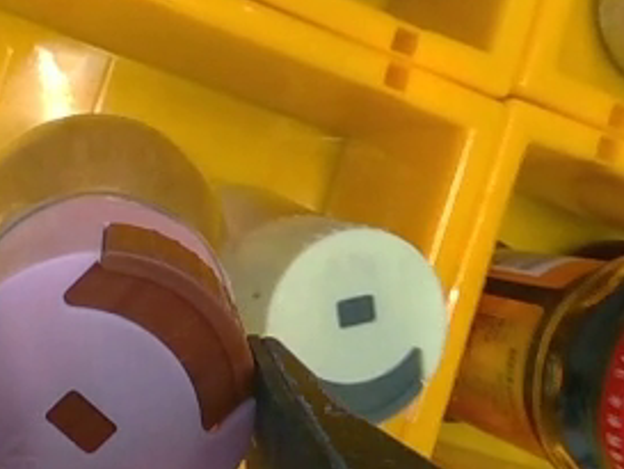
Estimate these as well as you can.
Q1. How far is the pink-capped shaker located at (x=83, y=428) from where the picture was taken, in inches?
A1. 4.9 in

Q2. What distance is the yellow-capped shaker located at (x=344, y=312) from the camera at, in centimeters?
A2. 20.8 cm

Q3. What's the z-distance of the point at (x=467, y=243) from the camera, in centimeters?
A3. 25.6 cm

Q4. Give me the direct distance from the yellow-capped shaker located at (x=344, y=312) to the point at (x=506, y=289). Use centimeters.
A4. 7.2 cm

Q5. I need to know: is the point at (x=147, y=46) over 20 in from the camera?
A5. No

